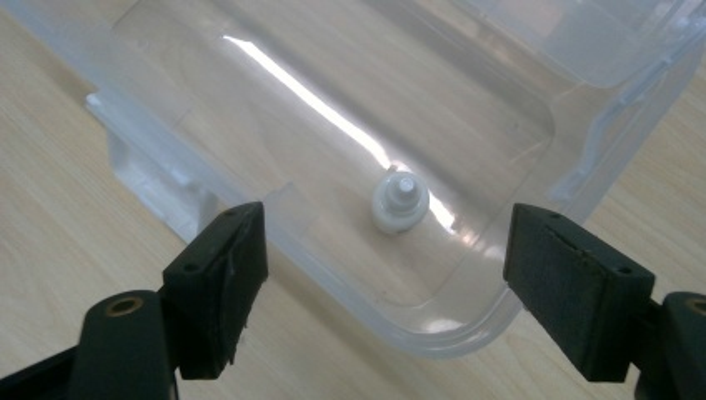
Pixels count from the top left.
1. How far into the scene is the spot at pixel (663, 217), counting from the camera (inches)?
9.4in.
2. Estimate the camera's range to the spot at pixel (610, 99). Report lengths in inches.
10.0in.
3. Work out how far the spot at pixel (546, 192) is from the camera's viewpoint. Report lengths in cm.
24.4cm.
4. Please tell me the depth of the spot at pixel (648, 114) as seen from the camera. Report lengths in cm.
25.1cm.
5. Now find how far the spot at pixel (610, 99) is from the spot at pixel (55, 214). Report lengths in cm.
39.7cm.
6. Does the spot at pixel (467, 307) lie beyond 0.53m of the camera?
No.
